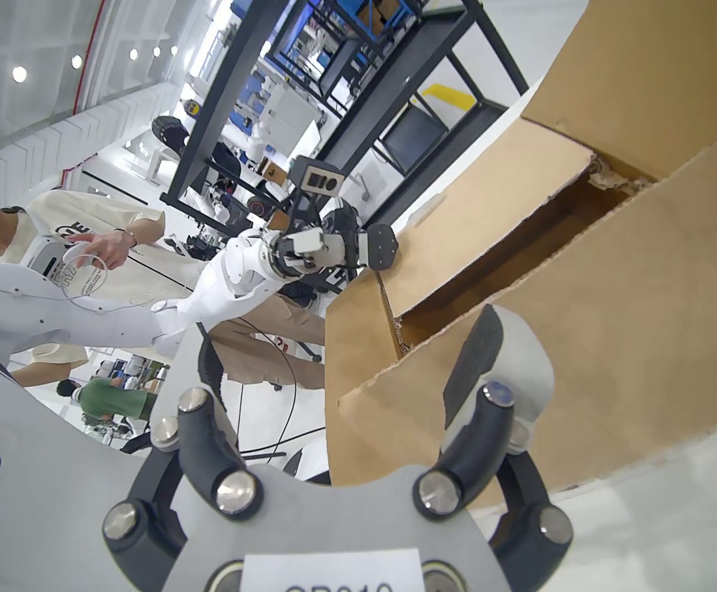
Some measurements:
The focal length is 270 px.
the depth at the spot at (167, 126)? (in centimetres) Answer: 145.0
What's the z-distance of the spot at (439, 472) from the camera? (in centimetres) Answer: 6.0
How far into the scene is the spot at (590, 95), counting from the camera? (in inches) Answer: 7.7
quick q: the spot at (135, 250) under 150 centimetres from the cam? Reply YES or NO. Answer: YES
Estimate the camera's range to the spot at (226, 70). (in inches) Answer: 20.7
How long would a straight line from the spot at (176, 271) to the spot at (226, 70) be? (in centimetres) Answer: 54.4
